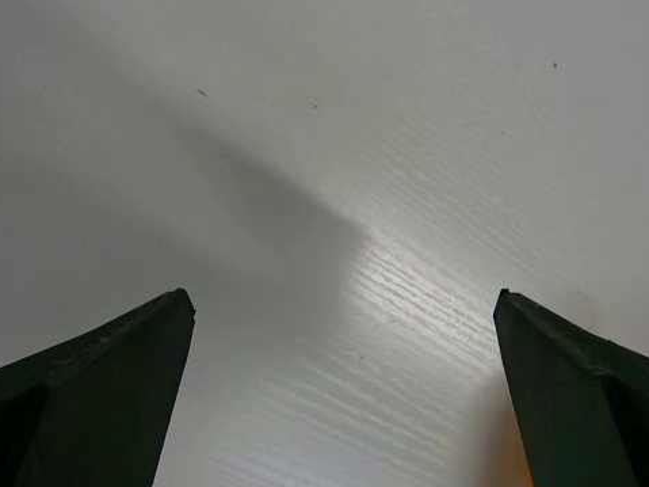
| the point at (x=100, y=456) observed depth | 104 mm |
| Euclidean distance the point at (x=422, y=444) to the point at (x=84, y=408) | 172 mm |
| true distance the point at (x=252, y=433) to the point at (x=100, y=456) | 121 mm |
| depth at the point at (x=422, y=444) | 235 mm |
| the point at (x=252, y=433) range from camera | 219 mm |
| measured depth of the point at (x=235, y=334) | 213 mm |
